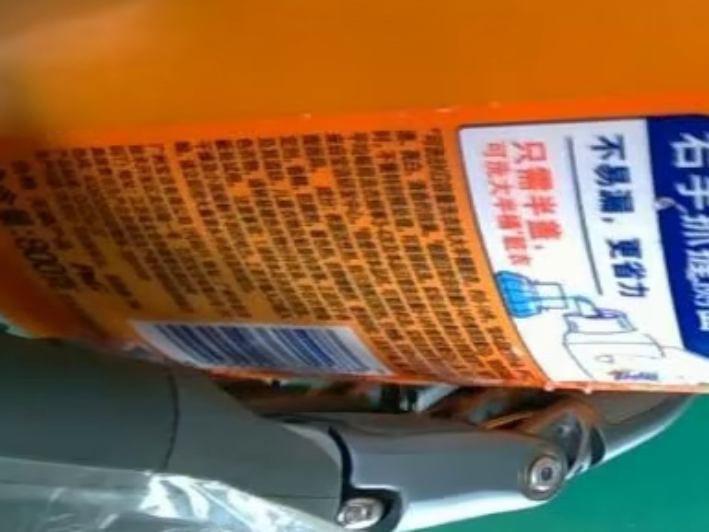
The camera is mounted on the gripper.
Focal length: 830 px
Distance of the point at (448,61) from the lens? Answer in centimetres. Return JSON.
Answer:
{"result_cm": 9.3}
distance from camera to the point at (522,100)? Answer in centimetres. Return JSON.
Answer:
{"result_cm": 9.0}
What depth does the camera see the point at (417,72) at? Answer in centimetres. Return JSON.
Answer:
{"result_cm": 9.4}
